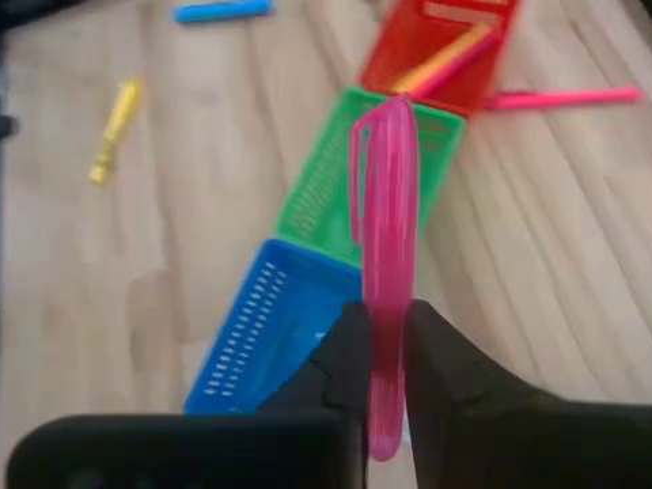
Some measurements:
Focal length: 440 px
Q: Range to pixel <592, 226>? Measure in millimetres.
A: Approximately 370mm
Q: depth check: pixel <186, 409> vs pixel <647, 52>, which is farther
A: Pixel <647, 52>
Q: How far from the camera would you say pixel <69, 82> is? Measure in millimetres.
A: Approximately 559mm
Q: What's the distance from my viewpoint to pixel <247, 364>? Measure in millimetres.
A: Approximately 388mm
